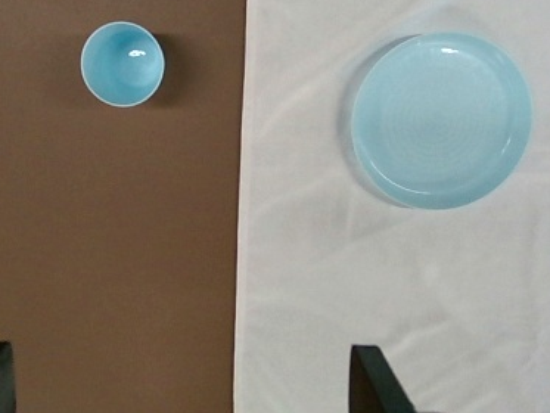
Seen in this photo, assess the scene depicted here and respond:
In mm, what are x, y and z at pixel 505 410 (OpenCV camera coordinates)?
(265, 236, 712)

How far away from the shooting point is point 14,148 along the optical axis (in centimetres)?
59.3

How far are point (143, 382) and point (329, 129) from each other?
36.4 centimetres

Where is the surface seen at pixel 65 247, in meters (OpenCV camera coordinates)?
(-0.235, 0.046, 0.626)

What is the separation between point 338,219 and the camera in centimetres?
63.6

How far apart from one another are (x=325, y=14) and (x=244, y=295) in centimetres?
31.8

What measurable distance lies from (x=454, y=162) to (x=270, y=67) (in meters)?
0.220

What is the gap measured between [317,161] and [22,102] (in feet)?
1.057

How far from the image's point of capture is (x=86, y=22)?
565 millimetres

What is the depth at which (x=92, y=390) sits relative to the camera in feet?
2.214

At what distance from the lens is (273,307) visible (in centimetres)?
66.0

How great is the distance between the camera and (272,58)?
58.6 centimetres

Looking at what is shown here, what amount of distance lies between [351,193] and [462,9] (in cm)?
21.9

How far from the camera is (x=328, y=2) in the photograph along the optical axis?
574 millimetres

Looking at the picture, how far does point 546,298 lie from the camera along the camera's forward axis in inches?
26.68

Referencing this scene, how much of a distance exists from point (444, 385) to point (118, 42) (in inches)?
20.87

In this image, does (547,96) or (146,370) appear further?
(146,370)

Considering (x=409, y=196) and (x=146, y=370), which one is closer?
(x=409, y=196)

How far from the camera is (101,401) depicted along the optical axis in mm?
680

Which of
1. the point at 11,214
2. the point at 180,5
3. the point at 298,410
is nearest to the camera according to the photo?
the point at 180,5

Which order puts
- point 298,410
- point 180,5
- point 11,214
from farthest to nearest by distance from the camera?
point 298,410, point 11,214, point 180,5

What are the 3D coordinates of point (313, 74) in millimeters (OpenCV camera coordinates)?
(39, -138, 593)
